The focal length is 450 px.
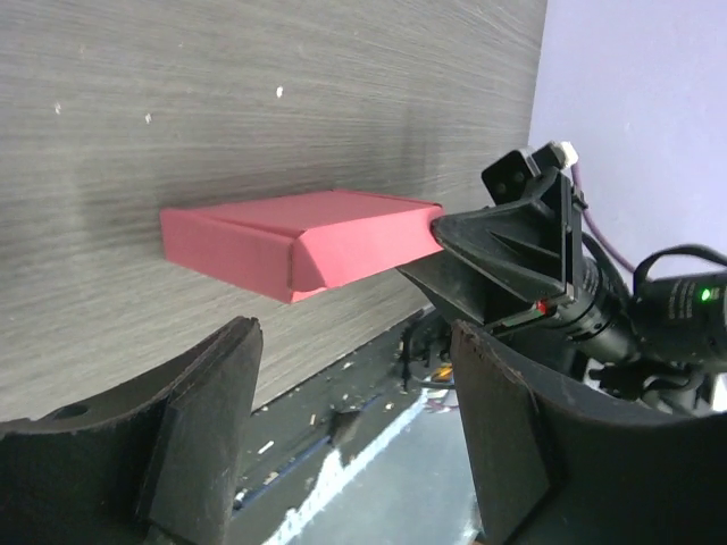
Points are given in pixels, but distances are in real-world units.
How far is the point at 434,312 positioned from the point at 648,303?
0.735 feet

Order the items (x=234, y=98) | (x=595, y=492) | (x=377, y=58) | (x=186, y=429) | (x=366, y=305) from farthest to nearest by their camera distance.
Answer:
(x=366, y=305), (x=377, y=58), (x=234, y=98), (x=186, y=429), (x=595, y=492)

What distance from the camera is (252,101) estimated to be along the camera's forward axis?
0.761ft

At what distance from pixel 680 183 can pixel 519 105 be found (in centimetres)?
24.2

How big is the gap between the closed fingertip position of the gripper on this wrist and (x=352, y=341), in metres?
0.215

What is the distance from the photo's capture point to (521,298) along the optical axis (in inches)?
9.91

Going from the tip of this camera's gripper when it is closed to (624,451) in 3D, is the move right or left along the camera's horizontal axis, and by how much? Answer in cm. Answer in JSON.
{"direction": "right", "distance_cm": 3.4}

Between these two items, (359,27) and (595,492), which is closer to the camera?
(595,492)

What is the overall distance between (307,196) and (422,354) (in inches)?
9.81

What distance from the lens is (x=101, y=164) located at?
0.582ft

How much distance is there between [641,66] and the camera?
0.588m

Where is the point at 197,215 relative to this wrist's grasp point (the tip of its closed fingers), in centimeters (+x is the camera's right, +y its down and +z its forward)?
(-6.8, -4.4, 3.9)

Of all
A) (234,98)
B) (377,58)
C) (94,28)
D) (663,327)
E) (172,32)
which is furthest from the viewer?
(377,58)

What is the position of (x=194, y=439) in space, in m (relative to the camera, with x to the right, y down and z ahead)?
(-0.034, 0.033, 0.090)

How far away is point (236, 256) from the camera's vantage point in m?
0.177

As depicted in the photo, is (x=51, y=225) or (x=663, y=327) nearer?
(x=51, y=225)

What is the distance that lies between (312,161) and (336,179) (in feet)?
0.090

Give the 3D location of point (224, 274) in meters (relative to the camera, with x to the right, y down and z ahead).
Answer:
(-0.058, 0.000, 0.184)

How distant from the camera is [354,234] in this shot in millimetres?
183

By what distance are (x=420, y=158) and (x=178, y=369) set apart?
334mm

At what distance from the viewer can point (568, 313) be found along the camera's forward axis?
282 millimetres

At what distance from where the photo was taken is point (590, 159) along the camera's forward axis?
2.117ft

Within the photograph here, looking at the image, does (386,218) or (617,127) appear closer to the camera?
(386,218)

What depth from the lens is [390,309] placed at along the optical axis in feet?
1.326

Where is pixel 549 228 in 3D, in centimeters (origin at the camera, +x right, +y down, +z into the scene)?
(11.3, -2.8, 27.3)

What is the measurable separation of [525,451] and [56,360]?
181 millimetres

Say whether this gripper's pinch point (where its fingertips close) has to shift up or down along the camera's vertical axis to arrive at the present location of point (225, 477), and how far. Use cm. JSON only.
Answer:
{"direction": "down", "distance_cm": 3.2}
